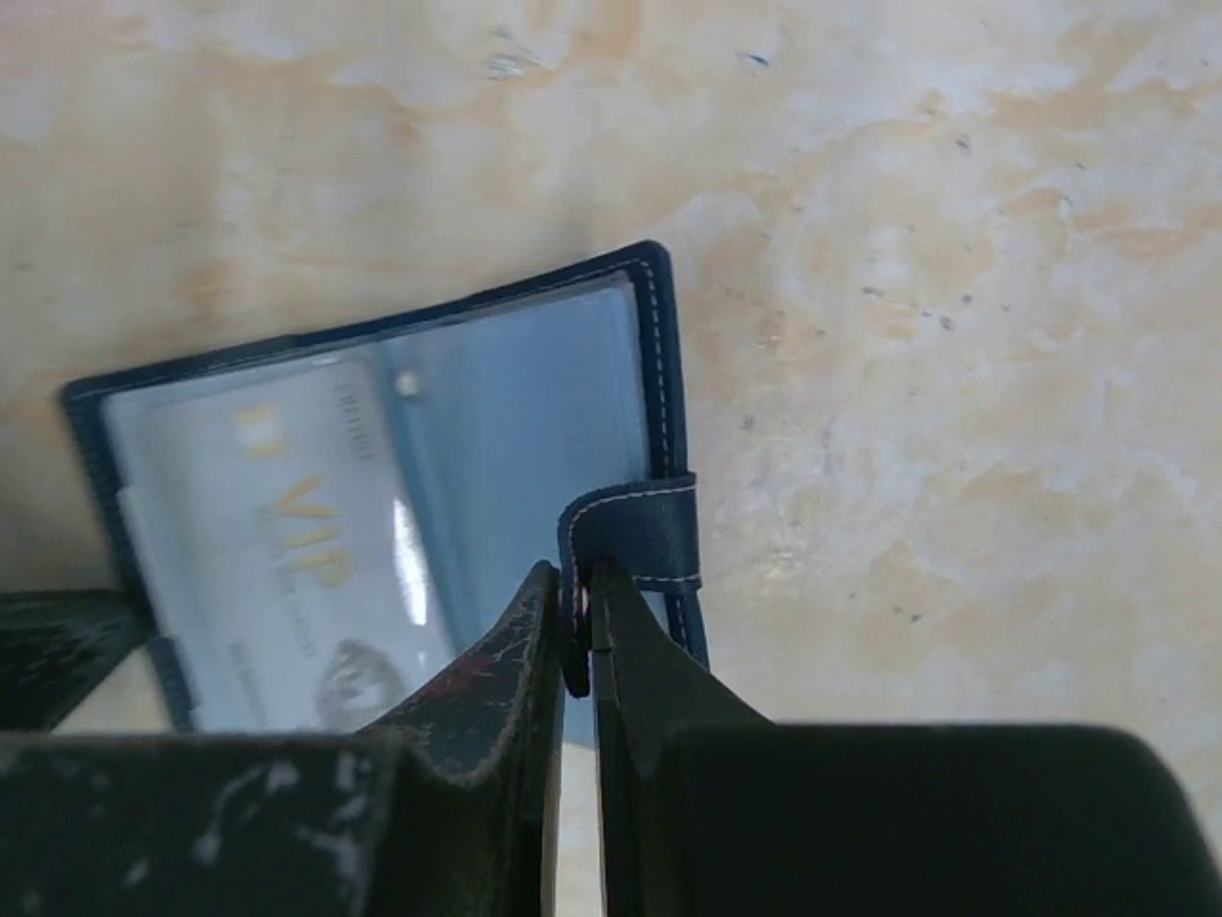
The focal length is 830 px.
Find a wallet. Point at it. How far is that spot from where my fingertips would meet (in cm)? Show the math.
Where the fingertips would meet: pixel (583, 578), depth: about 14.9 cm
Wallet: pixel (344, 472), depth: about 19.0 cm
Ahead = object depth - fingertip depth = 19.0 - 14.9 = 4.1 cm
Right of the fingertips: about -5.6 cm
Down from the fingertips: about -1.8 cm
Straight-line distance = sqrt(ahead^2 + right^2 + down^2) = sqrt(4.1^2 + (-5.6)^2 + (-1.8)^2) = 7.2 cm
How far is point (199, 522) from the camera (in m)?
0.193
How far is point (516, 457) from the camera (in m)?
0.182
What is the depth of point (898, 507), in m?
0.211
